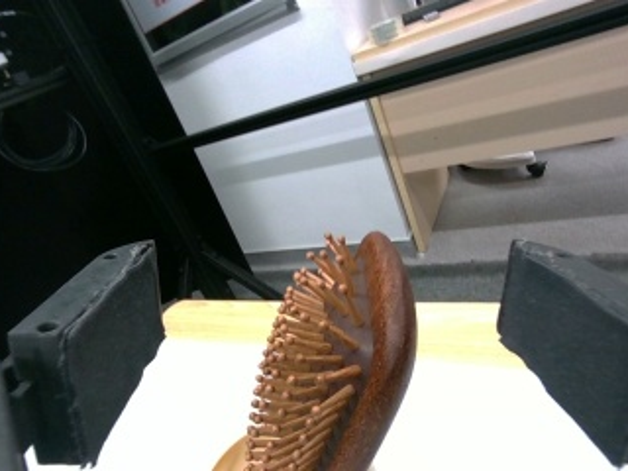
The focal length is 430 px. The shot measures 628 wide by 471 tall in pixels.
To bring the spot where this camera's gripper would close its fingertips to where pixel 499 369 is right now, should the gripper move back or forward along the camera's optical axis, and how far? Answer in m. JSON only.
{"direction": "forward", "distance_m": 0.222}

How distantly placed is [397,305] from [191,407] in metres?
0.36

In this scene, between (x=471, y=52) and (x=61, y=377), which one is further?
(x=471, y=52)

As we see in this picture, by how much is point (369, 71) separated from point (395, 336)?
3.980 feet

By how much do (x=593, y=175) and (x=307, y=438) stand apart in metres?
1.79

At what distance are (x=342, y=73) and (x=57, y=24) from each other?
2.748 ft

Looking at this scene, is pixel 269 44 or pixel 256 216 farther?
pixel 256 216

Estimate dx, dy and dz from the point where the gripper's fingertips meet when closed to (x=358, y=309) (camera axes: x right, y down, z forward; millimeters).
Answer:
(11, 15, 25)

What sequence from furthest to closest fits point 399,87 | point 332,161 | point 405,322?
point 332,161, point 399,87, point 405,322

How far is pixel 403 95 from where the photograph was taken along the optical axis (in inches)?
50.21

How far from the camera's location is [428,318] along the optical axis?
1.399 feet

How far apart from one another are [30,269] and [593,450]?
4.544 ft

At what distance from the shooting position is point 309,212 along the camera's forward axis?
5.260 ft

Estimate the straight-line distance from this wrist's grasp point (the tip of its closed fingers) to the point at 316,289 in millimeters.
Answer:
34

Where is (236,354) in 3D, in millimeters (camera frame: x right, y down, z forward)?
(-85, 130, 463)

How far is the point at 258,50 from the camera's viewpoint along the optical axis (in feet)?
4.33

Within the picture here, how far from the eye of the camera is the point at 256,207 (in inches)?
66.12

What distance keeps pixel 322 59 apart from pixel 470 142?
0.51 metres

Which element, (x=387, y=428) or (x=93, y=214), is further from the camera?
(x=93, y=214)

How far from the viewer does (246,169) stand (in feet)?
5.25

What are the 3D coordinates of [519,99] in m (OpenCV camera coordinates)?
(0.556, -0.371, 1.182)

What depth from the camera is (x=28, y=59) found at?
3.901 feet

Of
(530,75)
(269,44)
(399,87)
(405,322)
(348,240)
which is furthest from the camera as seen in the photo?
(348,240)

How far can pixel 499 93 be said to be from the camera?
1.19m

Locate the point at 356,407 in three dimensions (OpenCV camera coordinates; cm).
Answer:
(1.2, 4.9, 12.3)

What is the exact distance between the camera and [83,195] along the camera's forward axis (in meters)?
1.34

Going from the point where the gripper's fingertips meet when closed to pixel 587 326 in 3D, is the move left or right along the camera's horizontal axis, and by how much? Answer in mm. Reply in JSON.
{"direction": "right", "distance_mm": 45}
